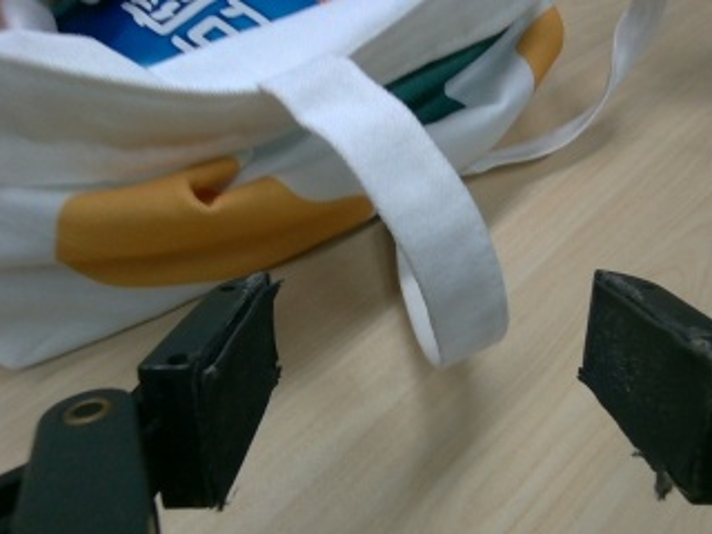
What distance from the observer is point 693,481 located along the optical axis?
6.6 centimetres

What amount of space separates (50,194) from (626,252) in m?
0.23

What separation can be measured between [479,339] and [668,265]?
0.14 meters

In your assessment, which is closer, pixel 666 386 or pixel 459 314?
pixel 666 386

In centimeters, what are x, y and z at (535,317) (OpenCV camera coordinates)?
(7.6, 2.1, 19.9)

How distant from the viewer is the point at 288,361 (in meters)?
0.18

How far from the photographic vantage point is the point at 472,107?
0.20 m

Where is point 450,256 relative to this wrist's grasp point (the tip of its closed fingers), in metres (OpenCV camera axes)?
(0.005, -0.010, 0.005)

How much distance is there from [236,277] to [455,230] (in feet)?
0.35

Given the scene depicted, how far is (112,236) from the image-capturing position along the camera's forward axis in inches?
5.69

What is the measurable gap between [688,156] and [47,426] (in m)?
0.32

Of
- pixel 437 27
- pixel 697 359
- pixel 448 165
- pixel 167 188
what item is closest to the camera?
pixel 697 359

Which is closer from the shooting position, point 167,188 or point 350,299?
point 167,188

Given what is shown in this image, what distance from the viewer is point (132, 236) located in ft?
0.48

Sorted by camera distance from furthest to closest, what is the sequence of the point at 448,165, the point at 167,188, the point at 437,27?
the point at 437,27
the point at 167,188
the point at 448,165

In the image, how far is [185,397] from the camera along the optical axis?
0.224 feet

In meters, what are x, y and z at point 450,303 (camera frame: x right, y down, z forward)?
(0.024, 0.009, 0.122)

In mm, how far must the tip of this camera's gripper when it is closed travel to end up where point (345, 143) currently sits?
42

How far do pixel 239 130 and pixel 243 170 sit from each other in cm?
1.4

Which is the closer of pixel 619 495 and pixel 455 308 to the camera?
pixel 455 308

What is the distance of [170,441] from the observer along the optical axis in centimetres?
7.0

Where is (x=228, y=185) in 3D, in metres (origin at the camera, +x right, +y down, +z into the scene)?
(-0.038, -0.024, 0.148)

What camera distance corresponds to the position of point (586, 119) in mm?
261

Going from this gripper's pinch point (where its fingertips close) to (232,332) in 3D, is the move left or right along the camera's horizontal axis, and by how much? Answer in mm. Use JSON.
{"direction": "left", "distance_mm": 39}

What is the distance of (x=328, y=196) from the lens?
0.541 ft

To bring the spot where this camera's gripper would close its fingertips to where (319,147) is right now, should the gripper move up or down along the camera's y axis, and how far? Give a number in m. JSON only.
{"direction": "up", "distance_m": 0.045}

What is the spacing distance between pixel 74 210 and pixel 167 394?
0.309 feet
